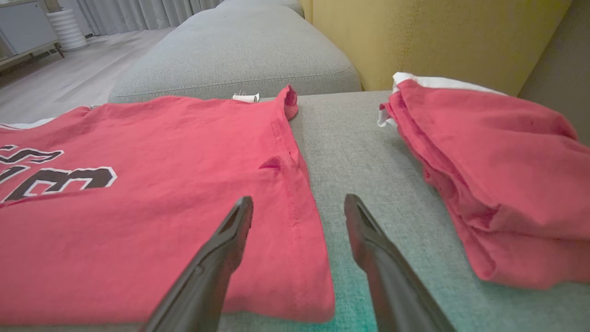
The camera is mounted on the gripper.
Can you tell how far the spot at pixel (495, 11) is from the camera? Reply in plain English.
Looking through the camera, the spot at pixel (495, 11) is about 0.333 meters away.
The spot at pixel (41, 186) or the spot at pixel (537, 36), farther from camera? Reply in plain English.
Between the spot at pixel (537, 36) and the spot at pixel (41, 186), the one that lies farther from the camera is the spot at pixel (537, 36).
Measured from the camera, is the spot at pixel (90, 147) farther than the spot at pixel (245, 270)? Write 1 for yes and 0 for no.
1
What distance separates the spot at pixel (147, 64) from the camera? Reply in plain English.
The distance from the camera to the spot at pixel (147, 64) comes out to 0.480 meters.
Not the pixel distance, the real one: how far is the spot at pixel (147, 64) from the spot at pixel (90, 147)? Reply in plain English.
A straight line from the spot at pixel (147, 64) to the spot at pixel (90, 147) would be 0.390 meters long.
The spot at pixel (533, 156) is how far from the camera? Reply in plain English.
The distance between the lens and the spot at pixel (533, 156) is 0.122 meters.
